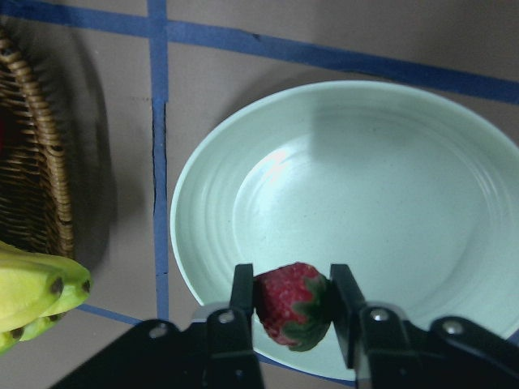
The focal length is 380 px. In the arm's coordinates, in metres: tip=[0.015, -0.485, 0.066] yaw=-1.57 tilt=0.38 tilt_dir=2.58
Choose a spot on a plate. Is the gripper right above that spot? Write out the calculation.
Plate: at (383, 178)
Spot straight below the gripper: (293, 285)
Error right in the picture ~ 0.036 m
Error up in the picture ~ 0.021 m
Picture right, in the arm's axes = (cos(yaw), sin(yaw)) = (cos(-1.57), sin(-1.57)) = (0.001, -1.000)
Picture up, in the arm's axes = (-sin(yaw), cos(yaw)) = (1.000, 0.001)
Move = error right * picture right + error up * picture up = 0.036 * (0.001, -1.000) + 0.021 * (1.000, 0.001) = (0.021, -0.036) m
New position = tip + move = (0.015, -0.485) + (0.021, -0.036) = (0.036, -0.521) m
Distance to move = sqrt(0.021**2 + (-0.036)**2) = 0.042 m
Lined up (within 0.02 m)? 0.042 >= 0.02, so no
